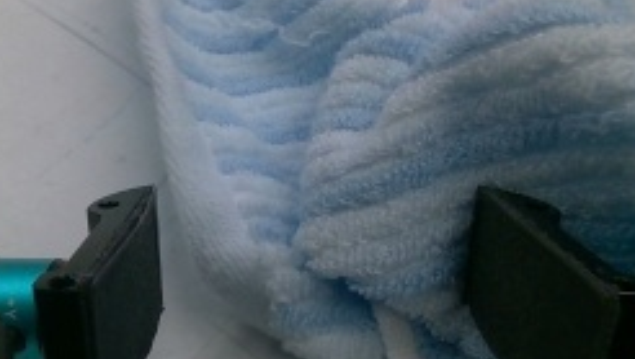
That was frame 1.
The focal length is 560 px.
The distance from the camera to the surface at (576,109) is 3.6 in.
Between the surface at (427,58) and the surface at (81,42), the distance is 4.1 in.
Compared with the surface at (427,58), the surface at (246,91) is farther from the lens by 1.7 in.
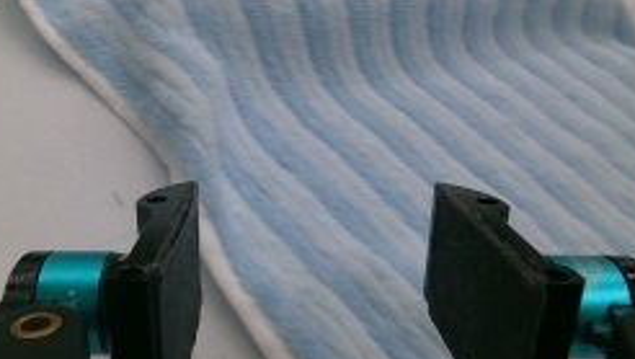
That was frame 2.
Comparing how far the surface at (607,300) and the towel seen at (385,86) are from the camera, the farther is the towel seen at (385,86).
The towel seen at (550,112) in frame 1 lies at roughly 3.7 in from the camera.
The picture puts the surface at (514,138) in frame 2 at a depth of 8.7 in.
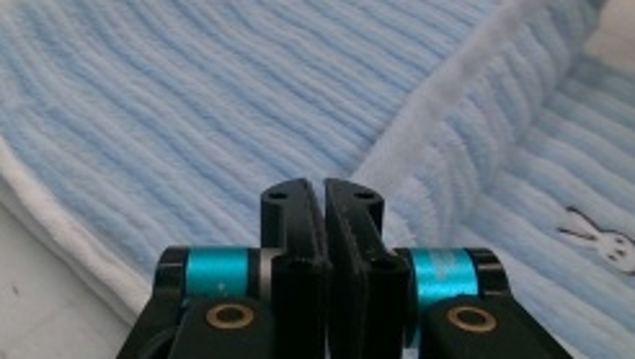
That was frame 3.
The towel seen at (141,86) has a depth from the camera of 8.0 in.
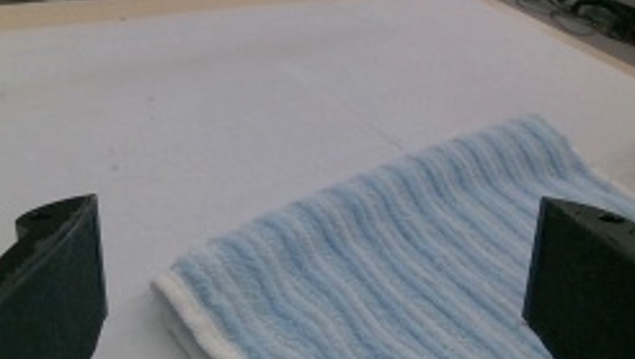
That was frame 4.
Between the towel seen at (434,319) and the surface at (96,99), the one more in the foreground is the towel seen at (434,319).
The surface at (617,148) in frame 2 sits 9.2 in from the camera.
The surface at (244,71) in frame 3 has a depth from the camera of 8.9 in.
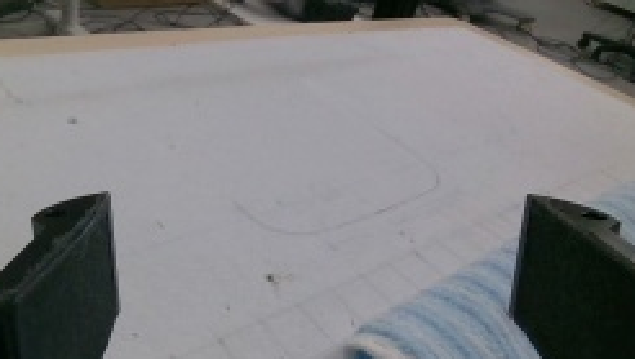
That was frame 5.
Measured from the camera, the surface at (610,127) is 20.3 in away.
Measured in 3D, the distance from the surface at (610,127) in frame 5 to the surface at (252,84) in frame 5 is 12.7 in.
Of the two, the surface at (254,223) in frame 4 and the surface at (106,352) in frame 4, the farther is the surface at (254,223) in frame 4.
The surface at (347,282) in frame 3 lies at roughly 3.2 in from the camera.
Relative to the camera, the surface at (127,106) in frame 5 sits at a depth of 13.3 in.
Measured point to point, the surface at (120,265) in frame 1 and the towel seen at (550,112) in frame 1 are 2.8 in apart.
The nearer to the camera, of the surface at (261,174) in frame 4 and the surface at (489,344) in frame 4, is the surface at (489,344) in frame 4.
